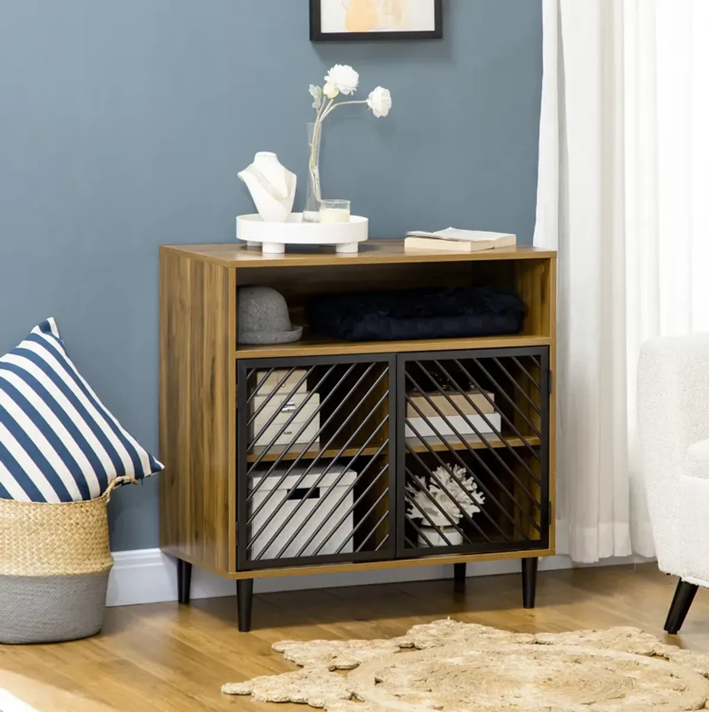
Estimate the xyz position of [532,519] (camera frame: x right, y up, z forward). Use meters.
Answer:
(0.42, -0.38, 5.12)

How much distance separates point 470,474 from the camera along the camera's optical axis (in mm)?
5163

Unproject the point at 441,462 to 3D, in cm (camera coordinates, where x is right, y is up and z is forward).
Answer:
(20, -24, 497)

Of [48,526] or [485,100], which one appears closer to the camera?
[48,526]

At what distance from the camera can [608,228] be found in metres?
5.54

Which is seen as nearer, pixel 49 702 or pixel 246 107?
pixel 49 702

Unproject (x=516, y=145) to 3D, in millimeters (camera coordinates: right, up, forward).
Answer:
(411, 535, 5515)

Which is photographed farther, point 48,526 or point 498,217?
point 498,217

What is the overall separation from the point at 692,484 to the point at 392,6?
1.48 meters

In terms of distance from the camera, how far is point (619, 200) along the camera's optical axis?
551 cm

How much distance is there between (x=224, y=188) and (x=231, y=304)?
669 millimetres

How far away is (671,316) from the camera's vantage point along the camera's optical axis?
5724 millimetres

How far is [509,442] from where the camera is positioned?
502 cm

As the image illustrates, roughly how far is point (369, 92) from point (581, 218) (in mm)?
628

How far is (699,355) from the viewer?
460 cm

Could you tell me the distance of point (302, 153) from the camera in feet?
17.2

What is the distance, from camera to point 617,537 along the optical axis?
5638 mm

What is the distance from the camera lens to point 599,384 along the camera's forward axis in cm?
556

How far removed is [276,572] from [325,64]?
1.27 metres

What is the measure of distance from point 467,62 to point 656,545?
4.52ft

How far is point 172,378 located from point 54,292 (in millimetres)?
337
